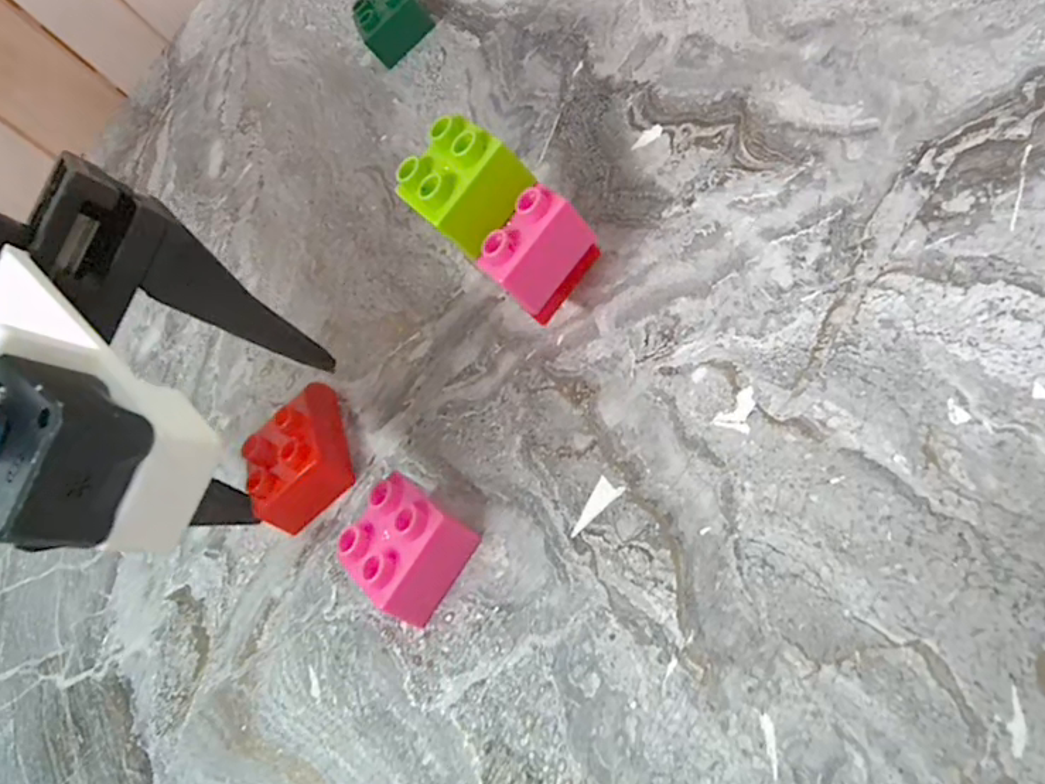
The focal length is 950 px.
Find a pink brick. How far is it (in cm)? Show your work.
Location: (412, 545)
Opposite edges: (358, 519), (452, 585)
Apparent span = sqrt((452 - 358)^2 + (585 - 519)^2) = 115 px
Actual span ≈ 3.6 cm
Depth = focal length * actual span / apparent span = 950 * 3.6 / 115 = 29.7 cm
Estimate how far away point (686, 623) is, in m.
0.251
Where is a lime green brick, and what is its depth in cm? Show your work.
Location: (468, 179)
Opposite edges: (430, 222), (497, 140)
Apparent span = sqrt((497 - 430)^2 + (222 - 140)^2) = 106 px
Actual span ≈ 3.2 cm
Depth = focal length * actual span / apparent span = 950 * 3.2 / 106 = 28.7 cm
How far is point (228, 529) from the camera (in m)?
0.376
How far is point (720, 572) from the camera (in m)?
0.254
